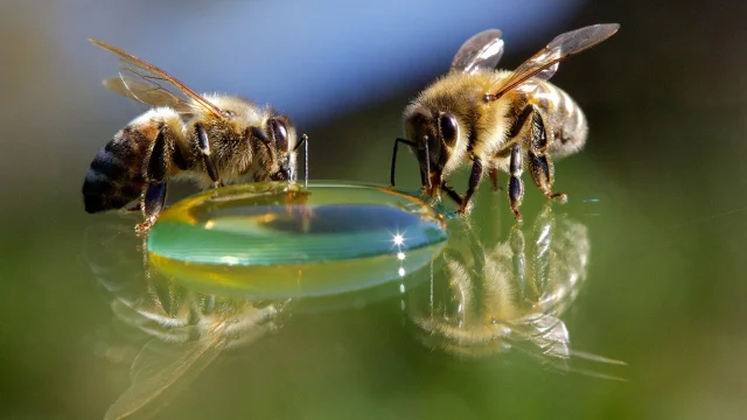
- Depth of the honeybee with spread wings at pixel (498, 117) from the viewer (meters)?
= 0.066
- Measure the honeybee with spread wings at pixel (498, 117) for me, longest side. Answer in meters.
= 0.017
